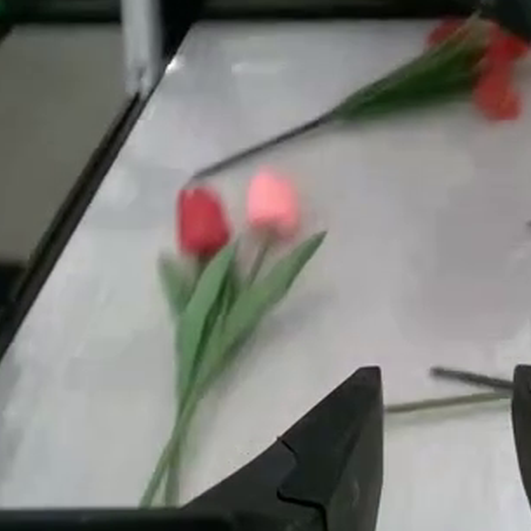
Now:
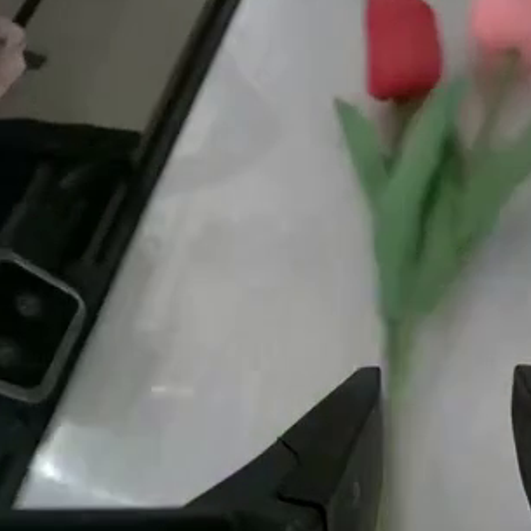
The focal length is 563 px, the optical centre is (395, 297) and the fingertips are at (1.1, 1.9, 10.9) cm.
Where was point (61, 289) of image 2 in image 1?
out of view
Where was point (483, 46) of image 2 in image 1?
[254, 221]
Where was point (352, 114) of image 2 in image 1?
[169, 261]
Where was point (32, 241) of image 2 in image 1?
out of view
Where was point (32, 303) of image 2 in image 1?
out of view
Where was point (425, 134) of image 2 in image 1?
[211, 277]
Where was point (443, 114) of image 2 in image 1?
[227, 261]
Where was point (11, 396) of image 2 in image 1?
out of view
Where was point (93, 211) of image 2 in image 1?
out of view
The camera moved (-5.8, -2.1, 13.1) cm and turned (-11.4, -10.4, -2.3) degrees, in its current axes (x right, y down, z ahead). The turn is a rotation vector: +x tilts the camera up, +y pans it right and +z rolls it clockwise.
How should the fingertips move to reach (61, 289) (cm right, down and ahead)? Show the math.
Same point in image 1: out of view, so can't triangulate
Depth by eye ≈ 21.3 cm
Right of the camera ≈ -12.8 cm
Down from the camera ≈ -0.3 cm
Offset = (right, down, depth) − fingertips = (-12.8, -0.3, 21.3) − (1.1, 1.9, 10.9) = (-13.9, -2.2, 10.4) cm
Is that point where the fingertips would close? no
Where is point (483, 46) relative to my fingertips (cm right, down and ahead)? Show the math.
Same point in image 1: (254, 221)
Lens distortion: small
Corrected for the turn = (254, 221) rotated by (11.4, 10.4, 2.3) degrees = (361, 102)
Shift in x = 361 − 483 = -122 px
Pixels from centre = 361 − 395 = -34 px
Depth = (focal length × move right − pixels from centre × move ahead) ÷ shift = (563 × (-5.8) − (-34) × 13.1) ÷ (-122) = (-3265.4 − (-445.4)) ÷ (-122) = -2820 ÷ (-122) = 23.1 cm
Right of the camera = (x − centre x) × depth ÷ focal length = (483 − 395) × 23.1 ÷ 563 = 3.6 cm
Down from the camera = (y − centre y) × depth ÷ focal length = (46 − 297) × 23.1 ÷ 563 = -10.3 cm
Offset = (right, down, depth) − fingertips = (3.6, -10.3, 23.1) − (1.1, 1.9, 10.9) = (2.5, -12.2, 12.2) cm
Is that point where the fingertips would close? no
